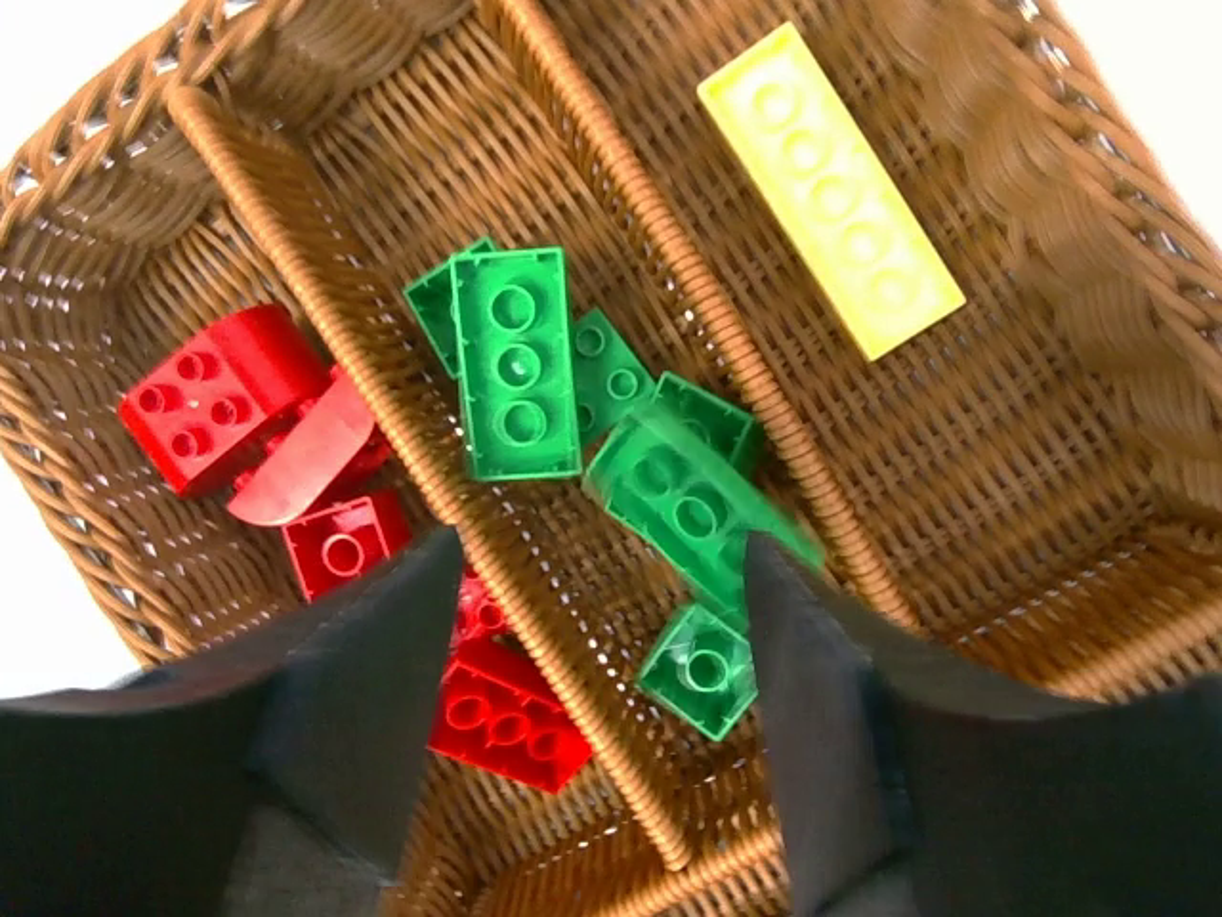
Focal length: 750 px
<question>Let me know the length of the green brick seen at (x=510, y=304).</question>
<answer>Roughly 6.4 centimeters at its longest.</answer>
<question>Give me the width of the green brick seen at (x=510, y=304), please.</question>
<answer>Best guess: 3.1 centimeters.</answer>
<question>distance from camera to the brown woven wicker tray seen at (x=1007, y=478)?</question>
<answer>Maybe 23.2 centimeters.</answer>
